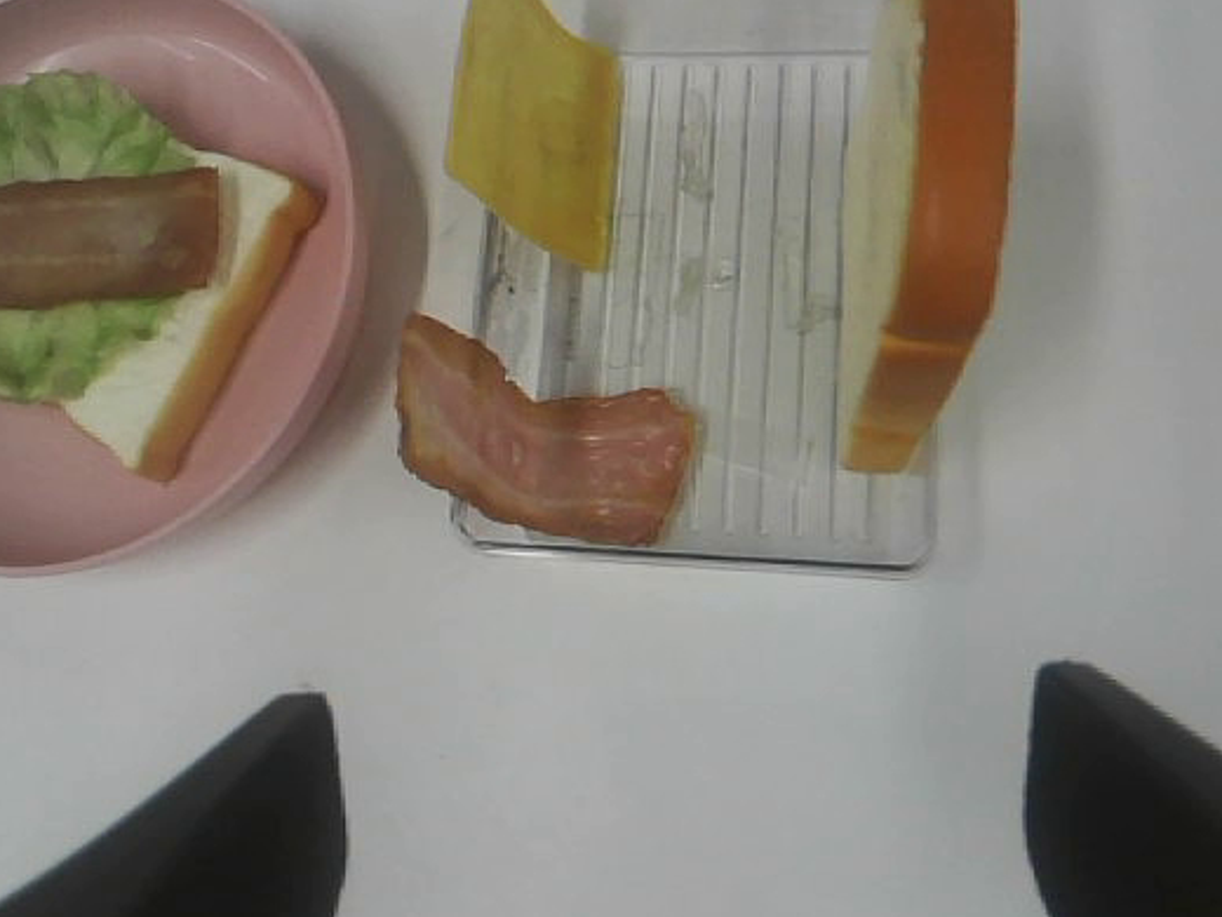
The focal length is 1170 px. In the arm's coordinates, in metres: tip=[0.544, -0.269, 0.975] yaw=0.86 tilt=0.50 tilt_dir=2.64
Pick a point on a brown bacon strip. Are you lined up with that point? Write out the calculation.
Brown bacon strip: at (588, 469)
Where the gripper would land: (734, 659)
Gap right in the picture ≈ -0.044 m
Gap up in the picture ≈ 0.057 m
Picture right, in the arm's axes = (cos(yaw), sin(yaw)) = (cos(0.86), sin(0.86)) = (0.652, 0.758)
Picture up, in the arm's axes = (-sin(yaw), cos(yaw)) = (-0.758, 0.652)
Move = gap right × picture right + gap up × picture up = -0.044 × (0.652, 0.758) + 0.057 × (-0.758, 0.652) = (-0.072, 0.004) m
New position = tip + move = (0.544, -0.269) + (-0.072, 0.004) = (0.472, -0.265) m
Distance to move = √((-0.072)² + 0.004²) = 0.072 m
Lined up (within 0.02 m)? 0.072 ≥ 0.02, so no
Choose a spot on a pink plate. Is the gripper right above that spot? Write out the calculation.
Pink plate: at (19, 492)
Where the gripper would land: (734, 659)
Gap right in the picture ≈ -0.235 m
Gap up in the picture ≈ 0.054 m
Picture right, in the arm's axes = (cos(yaw), sin(yaw)) = (cos(0.86), sin(0.86)) = (0.652, 0.758)
Picture up, in the arm's axes = (-sin(yaw), cos(yaw)) = (-0.758, 0.652)
Move = gap right × picture right + gap up × picture up = -0.235 × (0.652, 0.758) + 0.054 × (-0.758, 0.652) = (-0.194, -0.143) m
New position = tip + move = (0.544, -0.269) + (-0.194, -0.143) = (0.350, -0.412) m
Distance to move = √((-0.194)² + (-0.143)²) = 0.241 m
Lined up (within 0.02 m)? 0.241 ≥ 0.02, so no
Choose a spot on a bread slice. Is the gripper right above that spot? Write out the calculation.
Bread slice: at (144, 405)
Where the gripper would land: (734, 659)
Gap right in the picture ≈ -0.185 m
Gap up in the picture ≈ 0.078 m
Picture right, in the arm's axes = (cos(yaw), sin(yaw)) = (cos(0.86), sin(0.86)) = (0.652, 0.758)
Picture up, in the arm's axes = (-sin(yaw), cos(yaw)) = (-0.758, 0.652)
Move = gap right × picture right + gap up × picture up = -0.185 × (0.652, 0.758) + 0.078 × (-0.758, 0.652) = (-0.180, -0.089) m
New position = tip + move = (0.544, -0.269) + (-0.180, -0.089) = (0.364, -0.358) m
Distance to move = √((-0.180)² + (-0.089)²) = 0.201 m
Lined up (within 0.02 m)? 0.201 ≥ 0.02, so no
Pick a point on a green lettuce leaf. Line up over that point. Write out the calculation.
Green lettuce leaf: at (62, 123)
Where the gripper would land: (734, 659)
Gap right in the picture ≈ -0.222 m
Gap up in the picture ≈ 0.175 m
Picture right, in the arm's axes = (cos(yaw), sin(yaw)) = (cos(0.86), sin(0.86)) = (0.652, 0.758)
Picture up, in the arm's axes = (-sin(yaw), cos(yaw)) = (-0.758, 0.652)
Move = gap right × picture right + gap up × picture up = -0.222 × (0.652, 0.758) + 0.175 × (-0.758, 0.652) = (-0.277, -0.054) m
New position = tip + move = (0.544, -0.269) + (-0.277, -0.054) = (0.267, -0.323) m
Distance to move = √((-0.277)² + (-0.054)²) = 0.282 m
Lined up to begin with (within 0.02 m)? 0.282 ≥ 0.02, so no
